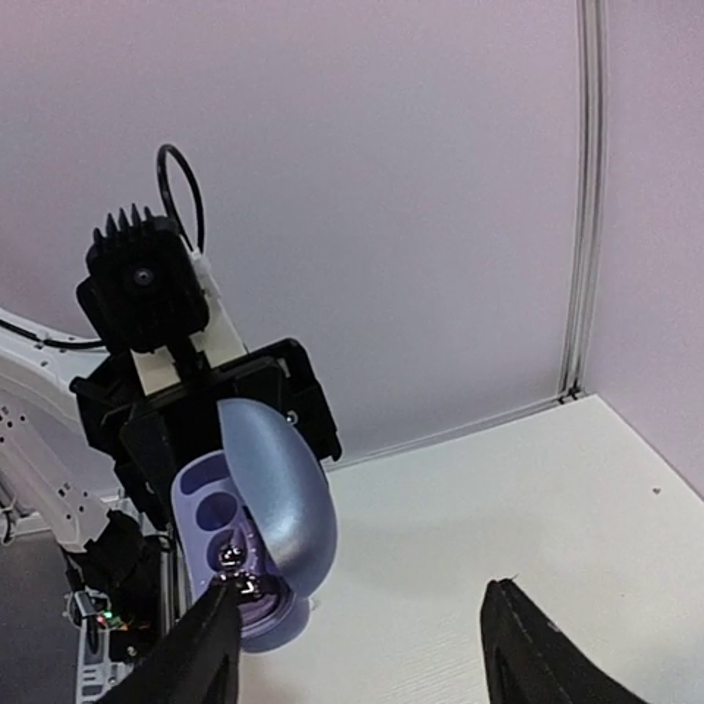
The TCP reaches the lavender-blue plastic charging case at (x=255, y=495) after a tool-frame translation of 2.3 centimetres left, 1.2 centimetres up and 2.3 centimetres forward.
